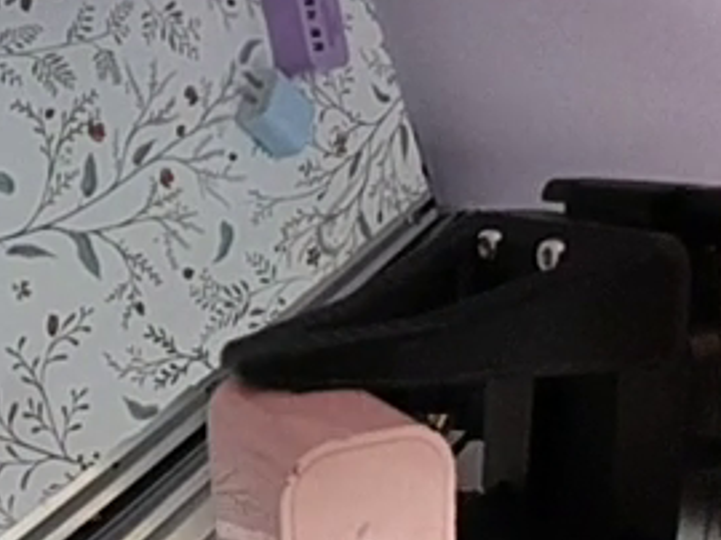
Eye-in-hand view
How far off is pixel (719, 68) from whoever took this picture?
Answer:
26.4 in
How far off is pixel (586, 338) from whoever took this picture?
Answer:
5.9 in
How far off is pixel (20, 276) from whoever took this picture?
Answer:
16.7 in
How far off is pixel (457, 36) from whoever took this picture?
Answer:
30.0 in
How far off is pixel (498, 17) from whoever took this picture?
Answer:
29.1 in
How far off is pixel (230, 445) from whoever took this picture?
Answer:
5.7 in
